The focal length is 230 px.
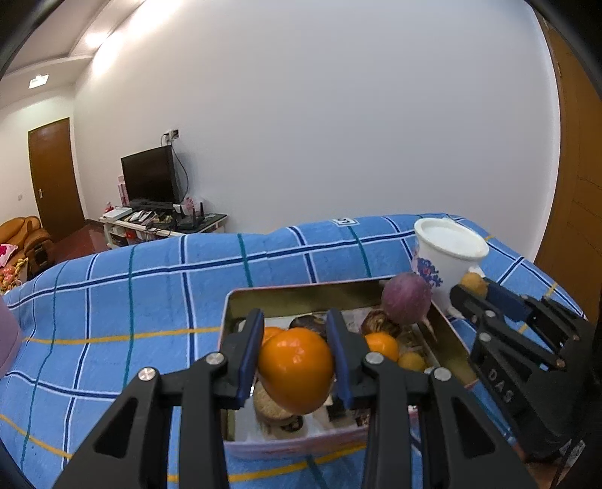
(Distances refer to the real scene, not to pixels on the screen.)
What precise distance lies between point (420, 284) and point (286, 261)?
0.158 m

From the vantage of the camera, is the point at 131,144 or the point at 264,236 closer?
the point at 264,236

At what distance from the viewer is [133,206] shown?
1.710 meters

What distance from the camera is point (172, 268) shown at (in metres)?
0.257

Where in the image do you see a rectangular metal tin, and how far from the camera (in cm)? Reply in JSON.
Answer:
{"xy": [241, 297], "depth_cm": 22.4}

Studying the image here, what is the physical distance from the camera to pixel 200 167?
1428 millimetres

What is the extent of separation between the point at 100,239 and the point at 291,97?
121.44 inches

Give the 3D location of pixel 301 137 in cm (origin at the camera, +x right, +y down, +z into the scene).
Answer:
(3.4, -63.6, 110.6)

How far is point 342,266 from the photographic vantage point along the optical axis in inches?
11.49

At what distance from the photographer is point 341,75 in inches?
33.92

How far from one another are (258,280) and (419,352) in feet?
0.652

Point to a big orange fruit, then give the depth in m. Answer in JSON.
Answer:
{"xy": [295, 371], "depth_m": 0.083}

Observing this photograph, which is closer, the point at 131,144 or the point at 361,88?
the point at 361,88

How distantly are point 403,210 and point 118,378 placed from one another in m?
1.239

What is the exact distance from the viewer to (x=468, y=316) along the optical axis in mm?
119

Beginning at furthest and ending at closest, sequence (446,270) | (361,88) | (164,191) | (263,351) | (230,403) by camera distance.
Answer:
(164,191)
(361,88)
(446,270)
(263,351)
(230,403)

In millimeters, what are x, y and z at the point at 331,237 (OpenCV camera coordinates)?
(49, -26, 306)

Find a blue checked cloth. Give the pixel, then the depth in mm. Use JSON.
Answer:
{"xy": [132, 293], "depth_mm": 232}

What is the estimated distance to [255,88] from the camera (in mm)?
1042

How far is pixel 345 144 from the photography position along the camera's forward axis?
3.415 feet
